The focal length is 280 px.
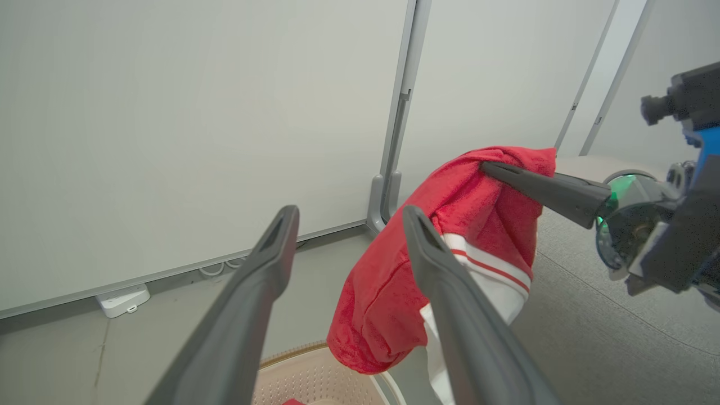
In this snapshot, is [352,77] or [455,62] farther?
[455,62]

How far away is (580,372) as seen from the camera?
358 millimetres

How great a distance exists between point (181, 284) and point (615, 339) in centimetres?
87.6

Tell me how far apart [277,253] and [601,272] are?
48.0 centimetres

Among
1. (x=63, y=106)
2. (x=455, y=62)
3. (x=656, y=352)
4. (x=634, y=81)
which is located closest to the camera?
(x=656, y=352)

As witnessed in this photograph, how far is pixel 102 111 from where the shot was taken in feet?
1.483

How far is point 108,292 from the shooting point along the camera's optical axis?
23.64 inches

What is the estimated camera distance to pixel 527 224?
20.4 centimetres

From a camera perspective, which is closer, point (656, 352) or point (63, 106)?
point (656, 352)

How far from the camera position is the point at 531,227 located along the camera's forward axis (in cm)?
20.5

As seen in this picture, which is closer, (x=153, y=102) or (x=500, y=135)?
(x=153, y=102)

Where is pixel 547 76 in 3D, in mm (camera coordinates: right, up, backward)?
(785, 493, -1113)

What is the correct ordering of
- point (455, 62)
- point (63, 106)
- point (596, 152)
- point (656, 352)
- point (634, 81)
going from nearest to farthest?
point (656, 352)
point (63, 106)
point (455, 62)
point (634, 81)
point (596, 152)

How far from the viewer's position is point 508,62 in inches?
37.54

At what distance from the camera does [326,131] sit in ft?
2.306

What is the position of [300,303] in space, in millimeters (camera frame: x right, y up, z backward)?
(-148, -279, -698)

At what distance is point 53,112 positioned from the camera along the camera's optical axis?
417mm

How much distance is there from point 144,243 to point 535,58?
137.7cm

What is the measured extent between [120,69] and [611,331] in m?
0.828

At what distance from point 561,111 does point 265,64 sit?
1408 millimetres

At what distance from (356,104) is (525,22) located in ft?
2.282

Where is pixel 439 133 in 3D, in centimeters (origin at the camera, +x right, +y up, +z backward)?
(27.8, 21.1, -93.7)

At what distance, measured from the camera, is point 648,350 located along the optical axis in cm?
30.5
